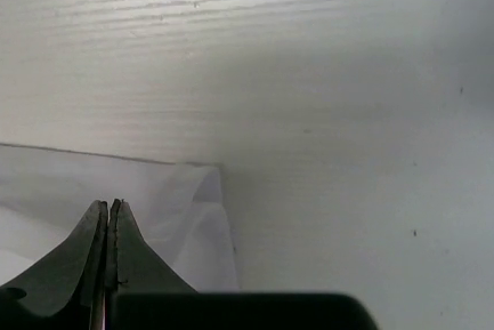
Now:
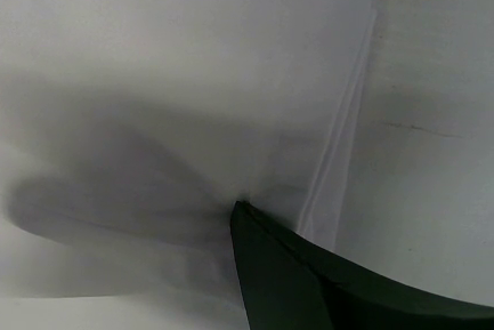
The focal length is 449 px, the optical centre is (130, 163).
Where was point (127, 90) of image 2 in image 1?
hidden
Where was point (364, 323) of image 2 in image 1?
on the gripper
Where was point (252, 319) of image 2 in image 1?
on the gripper
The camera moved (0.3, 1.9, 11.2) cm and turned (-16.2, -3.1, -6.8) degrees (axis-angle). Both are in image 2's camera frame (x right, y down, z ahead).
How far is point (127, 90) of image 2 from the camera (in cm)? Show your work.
Same point in image 1: hidden, so can't triangulate
Estimated depth ~ 14.3 cm
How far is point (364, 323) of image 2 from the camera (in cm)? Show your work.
Same point in image 1: it moves with the camera, so can't triangulate
Estimated depth ~ 6.7 cm
